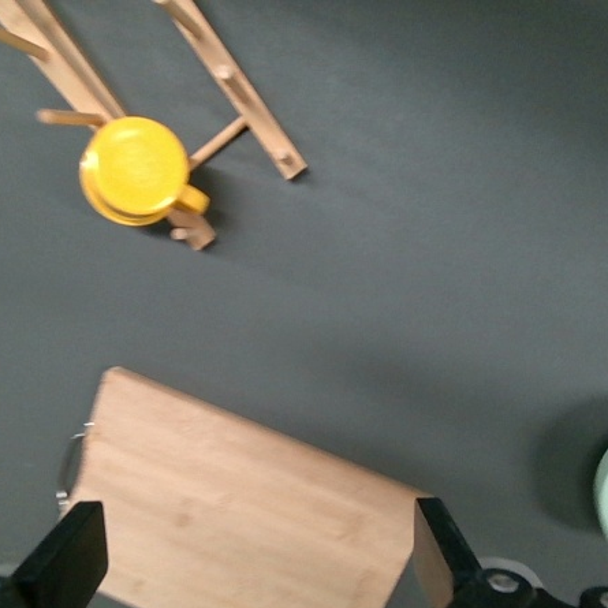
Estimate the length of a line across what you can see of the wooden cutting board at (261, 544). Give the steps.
True size ≈ 32.7 cm
Endpoints: (80, 470), (388, 596)
Size in pixels = √((388 − 80)² + (596 − 470)²) = 333 px
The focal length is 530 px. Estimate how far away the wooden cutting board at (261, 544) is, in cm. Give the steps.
Distance = focal length × true size / size in pixels = 530 × 32.7 / 333 = 52.0 cm
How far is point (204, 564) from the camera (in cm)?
52.9
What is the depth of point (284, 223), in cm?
46.2
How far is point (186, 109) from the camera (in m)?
0.452
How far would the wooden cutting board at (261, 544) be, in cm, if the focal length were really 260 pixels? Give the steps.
Distance = focal length × true size / size in pixels = 260 × 32.7 / 333 = 25.5 cm
